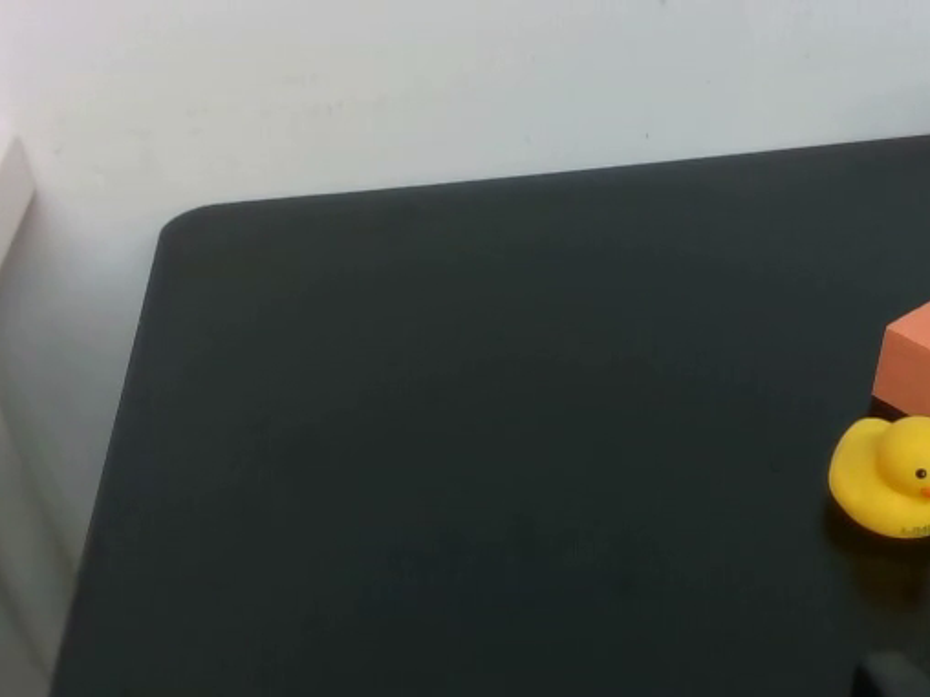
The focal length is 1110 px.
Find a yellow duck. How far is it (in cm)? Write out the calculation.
Position in the image: (894, 476)
Endpoints: (896, 421), (896, 536)
Size in pixels = 536 - 421 = 115 px
True size ≈ 4.6 cm
Distance from the camera = focal length × true size / size in pixels = 1110 × 4.6 / 115 = 44.4 cm
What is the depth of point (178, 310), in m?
0.606
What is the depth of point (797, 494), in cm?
47.0
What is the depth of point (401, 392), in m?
0.538
